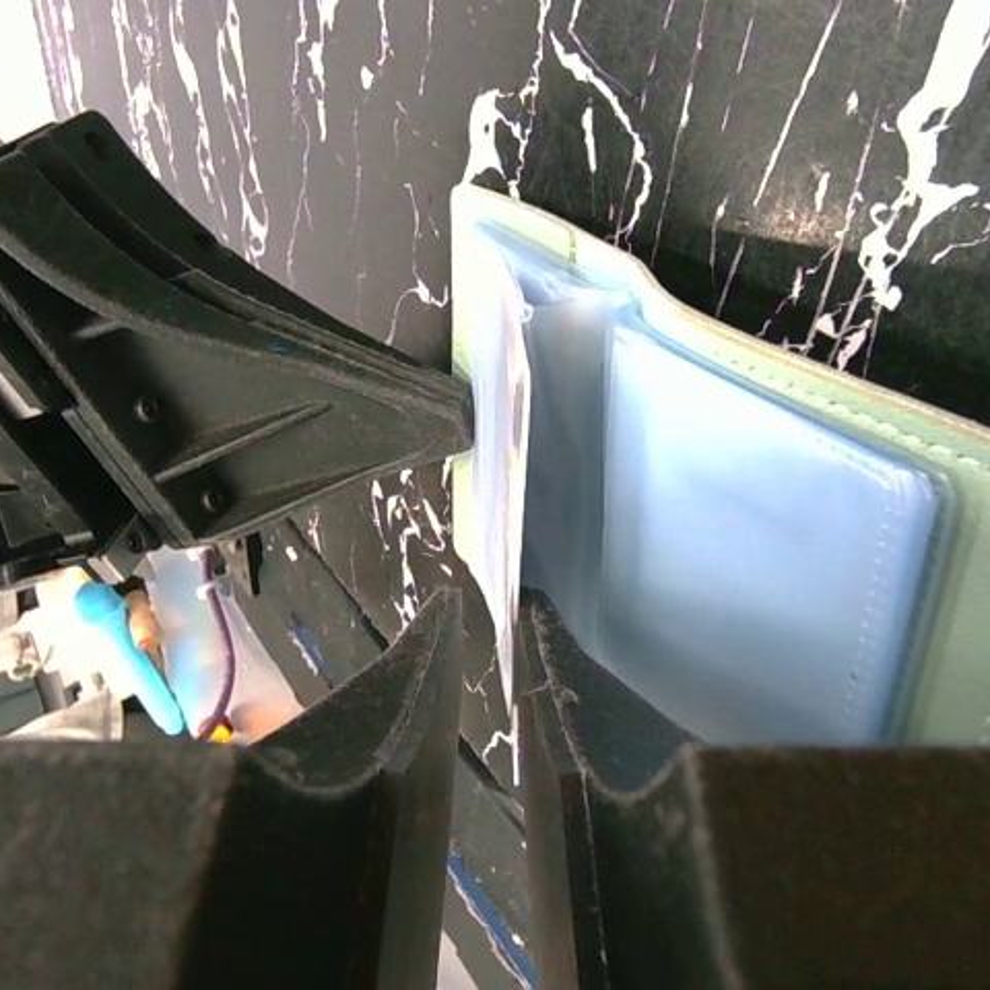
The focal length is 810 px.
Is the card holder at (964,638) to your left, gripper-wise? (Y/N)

N

